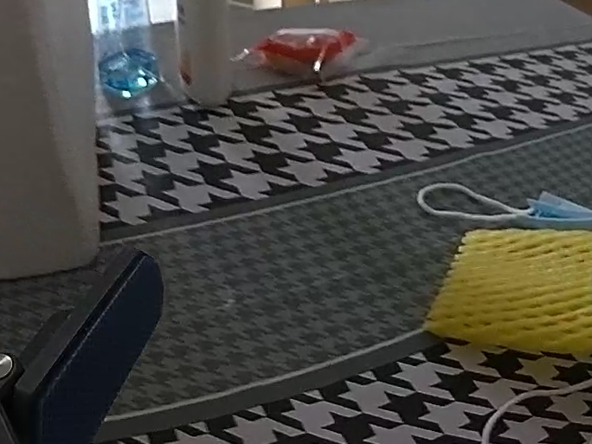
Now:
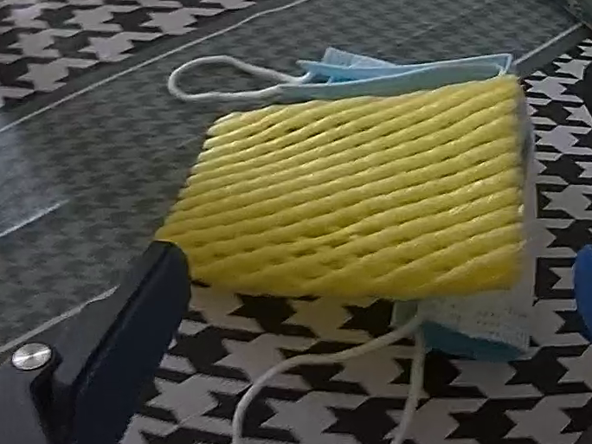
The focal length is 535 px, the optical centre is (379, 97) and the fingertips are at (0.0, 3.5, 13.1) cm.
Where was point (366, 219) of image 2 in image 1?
[587, 307]
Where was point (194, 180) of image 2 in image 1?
[454, 273]
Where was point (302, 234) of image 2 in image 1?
[545, 313]
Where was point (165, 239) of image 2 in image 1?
[436, 309]
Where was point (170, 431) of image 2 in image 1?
[436, 437]
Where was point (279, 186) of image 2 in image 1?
[525, 283]
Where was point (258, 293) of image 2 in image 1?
[501, 351]
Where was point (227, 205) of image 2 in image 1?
[484, 292]
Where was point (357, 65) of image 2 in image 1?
[565, 207]
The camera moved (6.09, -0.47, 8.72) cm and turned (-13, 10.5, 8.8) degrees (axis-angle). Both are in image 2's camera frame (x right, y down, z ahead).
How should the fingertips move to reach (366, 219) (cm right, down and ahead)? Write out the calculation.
Same point in image 1: (587, 307)
Lens distortion: too large to triangulate
Estimated depth ~ 13.7 cm
Right of the camera = (x - centre x) * depth / focal length = (366 - 379) * 13.7 / 535 = -0.3 cm
Down from the camera = (y - centre y) * depth / focal length = (219 - 97) * 13.7 / 535 = 3.1 cm
From the fingertips = (right, down, depth) - fingertips = (-0.3, 3.1, 13.7) - (0.0, 3.5, 13.1) = (-0.3, -0.4, 0.6) cm
Would the fingertips close on that exact spot? maybe
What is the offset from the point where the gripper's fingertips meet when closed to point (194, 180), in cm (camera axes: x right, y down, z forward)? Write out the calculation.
Same point in image 1: (454, 273)
Lens distortion: too large to triangulate
Estimated depth ~ 17.3 cm
Right of the camera ~ -6.3 cm
Down from the camera ~ 2.8 cm
From the fingertips = (right, down, depth) - fingertips = (-6.3, 2.8, 17.3) - (0.0, 3.5, 13.1) = (-6.3, -0.7, 4.2) cm
Would the fingertips close on that exact spot? no
